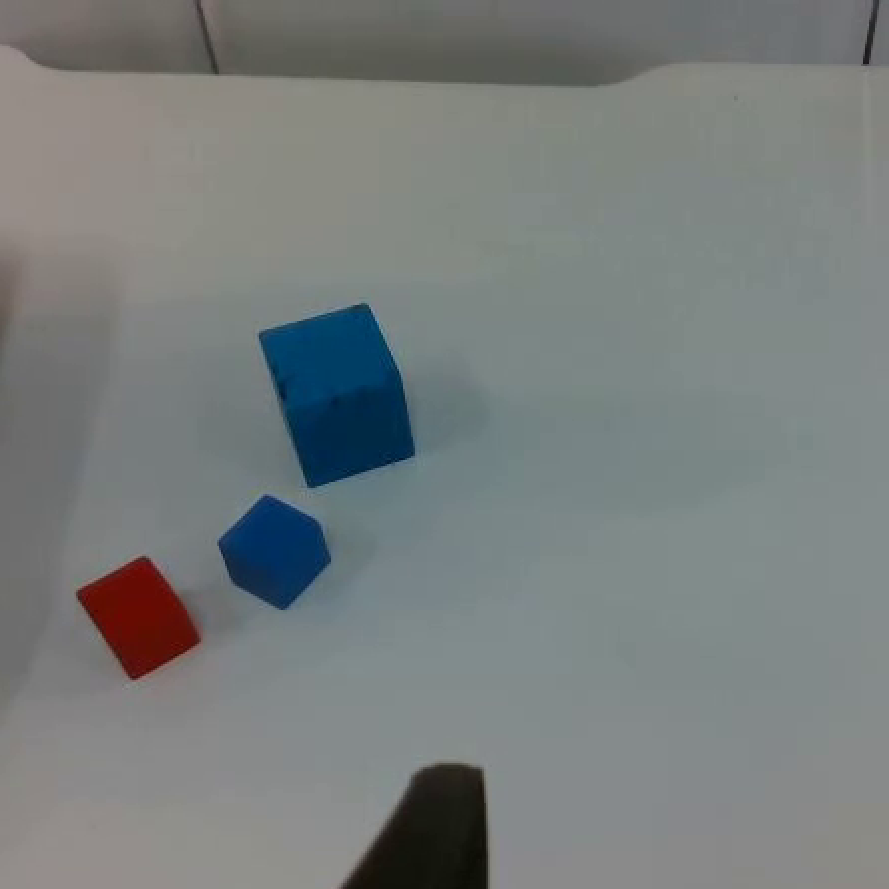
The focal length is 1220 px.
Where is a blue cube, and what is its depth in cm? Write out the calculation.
Pixel: (336, 380)
Opposite edges: (318, 318), (364, 467)
Apparent size = √((364 - 318)² + (467 - 318)²) = 156 px
Real size ≈ 6.6 cm
Depth = focal length × real size / apparent size = 1220 × 6.6 / 156 = 51.6 cm
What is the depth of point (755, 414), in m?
0.541
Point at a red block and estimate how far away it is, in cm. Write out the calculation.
Pixel: (131, 603)
Opposite edges: (110, 571), (167, 659)
Apparent size = √((167 - 110)² + (659 - 571)²) = 105 px
Real size ≈ 3.9 cm
Depth = focal length × real size / apparent size = 1220 × 3.9 / 105 = 45.3 cm
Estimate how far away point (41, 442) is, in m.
0.547
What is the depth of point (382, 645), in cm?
46.9
